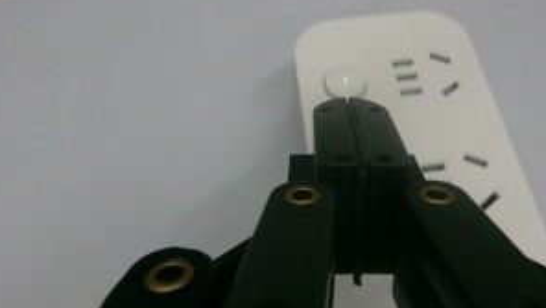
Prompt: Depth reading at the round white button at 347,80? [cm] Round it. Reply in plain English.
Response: Looks like 14 cm.

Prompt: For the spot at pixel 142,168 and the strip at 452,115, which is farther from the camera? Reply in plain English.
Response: Farther: the spot at pixel 142,168

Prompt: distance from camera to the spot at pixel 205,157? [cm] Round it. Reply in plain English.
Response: Around 17 cm.

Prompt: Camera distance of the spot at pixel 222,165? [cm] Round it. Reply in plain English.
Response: 17 cm.

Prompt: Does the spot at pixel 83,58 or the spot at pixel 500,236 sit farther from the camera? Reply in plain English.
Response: I'd go with the spot at pixel 83,58.

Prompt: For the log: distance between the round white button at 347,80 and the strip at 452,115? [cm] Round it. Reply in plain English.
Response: Roughly 4 cm in a straight line.

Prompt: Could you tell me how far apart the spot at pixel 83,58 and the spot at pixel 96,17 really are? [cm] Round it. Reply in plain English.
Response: The distance is about 3 cm.

